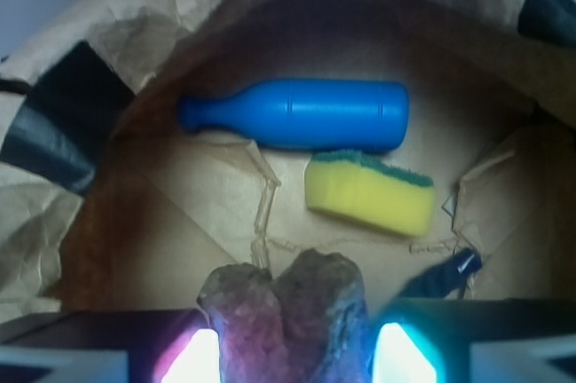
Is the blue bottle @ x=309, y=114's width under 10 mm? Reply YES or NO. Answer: NO
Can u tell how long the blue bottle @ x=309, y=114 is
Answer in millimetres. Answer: 113
